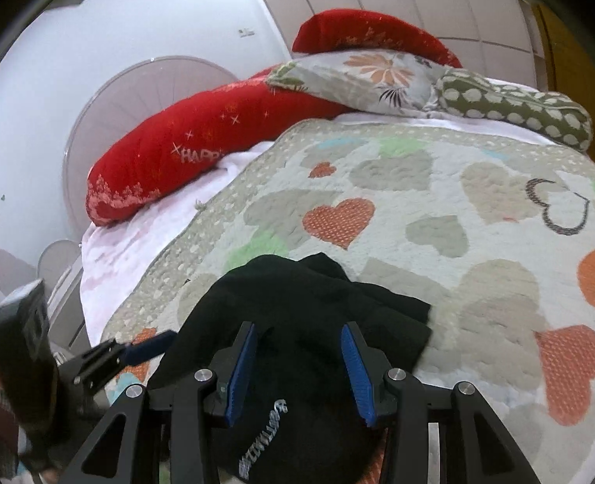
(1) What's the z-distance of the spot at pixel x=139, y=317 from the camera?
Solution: I'd estimate 290mm.
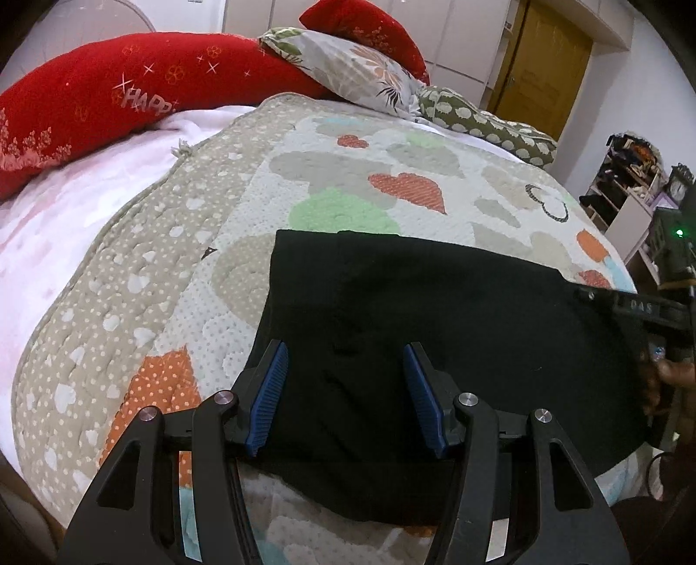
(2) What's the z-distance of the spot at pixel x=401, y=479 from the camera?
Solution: I'd estimate 88mm.
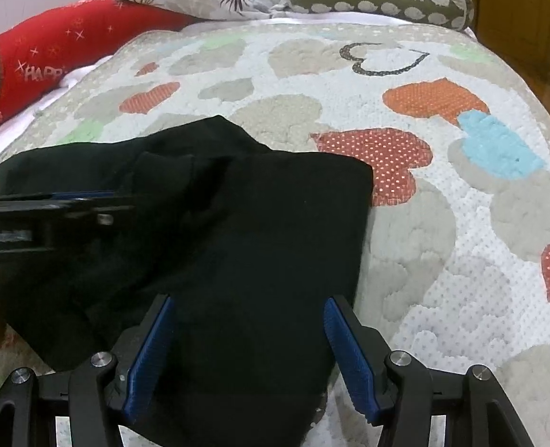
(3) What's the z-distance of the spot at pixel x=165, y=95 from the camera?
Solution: I'd estimate 341mm.
